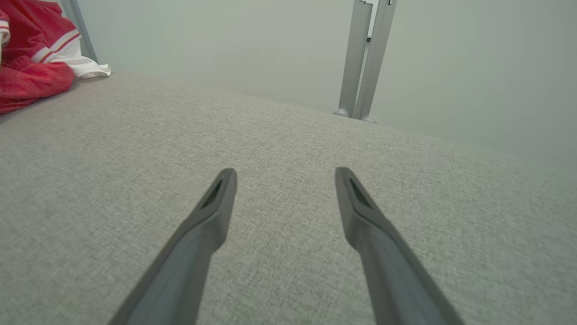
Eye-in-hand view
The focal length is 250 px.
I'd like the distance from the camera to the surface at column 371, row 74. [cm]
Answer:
54.3 centimeters.
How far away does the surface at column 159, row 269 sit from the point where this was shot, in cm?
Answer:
6.4 centimeters.
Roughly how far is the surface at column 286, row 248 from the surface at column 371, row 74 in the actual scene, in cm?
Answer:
49.9 centimeters.
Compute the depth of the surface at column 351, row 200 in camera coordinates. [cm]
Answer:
9.0 centimeters.
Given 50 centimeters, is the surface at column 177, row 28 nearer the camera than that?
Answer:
Nope.
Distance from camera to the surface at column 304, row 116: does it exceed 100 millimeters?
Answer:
Yep.
